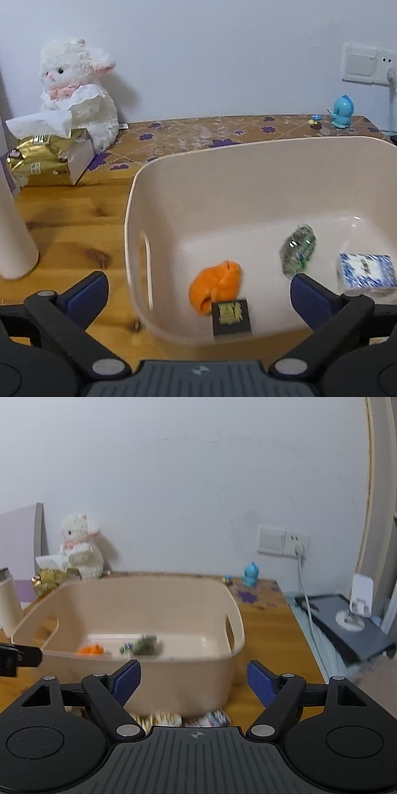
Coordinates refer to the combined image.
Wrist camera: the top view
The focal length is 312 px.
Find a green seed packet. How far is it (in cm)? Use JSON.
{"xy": [298, 249], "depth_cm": 30.8}
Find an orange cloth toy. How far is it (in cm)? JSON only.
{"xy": [217, 290], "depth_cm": 28.8}
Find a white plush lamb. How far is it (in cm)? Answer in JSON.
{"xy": [79, 92], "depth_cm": 50.4}
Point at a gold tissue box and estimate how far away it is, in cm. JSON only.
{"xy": [46, 157], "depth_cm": 47.2}
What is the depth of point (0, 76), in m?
0.572
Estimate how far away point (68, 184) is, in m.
0.484
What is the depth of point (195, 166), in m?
0.316
